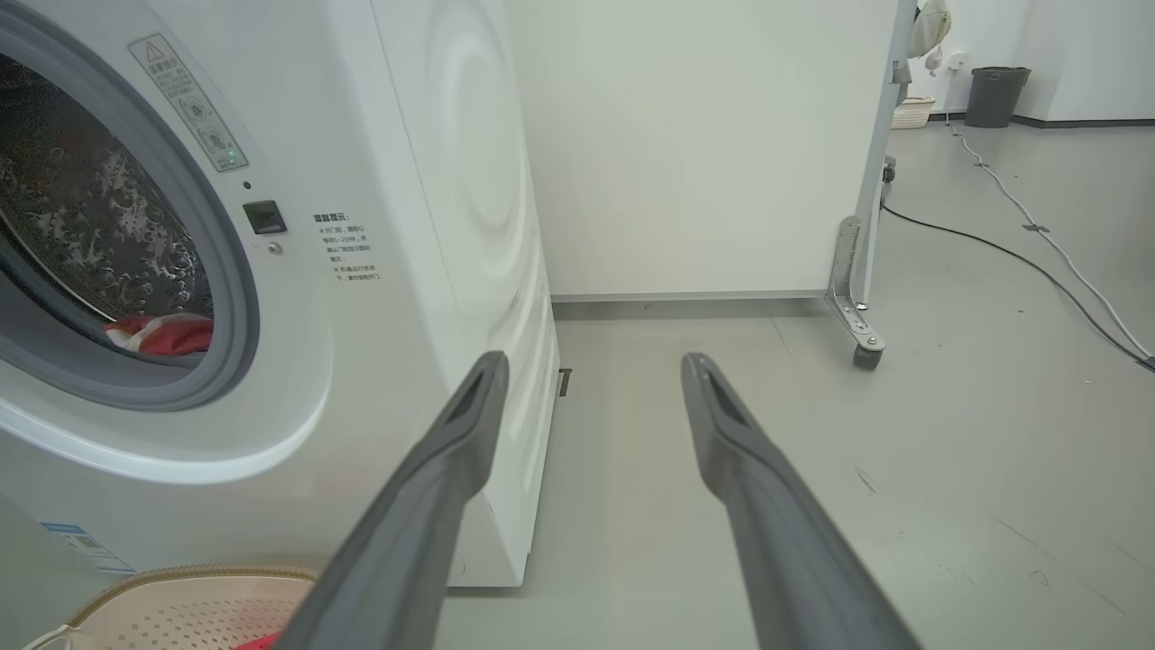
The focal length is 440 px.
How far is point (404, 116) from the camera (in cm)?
26.9
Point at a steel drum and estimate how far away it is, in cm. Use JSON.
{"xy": [108, 217], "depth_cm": 53.0}
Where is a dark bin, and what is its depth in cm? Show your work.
Position in the image: (997, 94)
Endpoints: (970, 92), (1018, 100)
Span in pixels = sqrt((1018 - 970)^2 + (100 - 92)^2) = 49 px
True span ≈ 22.5 cm
Depth = focal length * true span / span in pixels = 440 * 22.5 / 49 = 202.0 cm
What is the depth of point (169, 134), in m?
0.25
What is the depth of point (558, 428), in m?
0.73
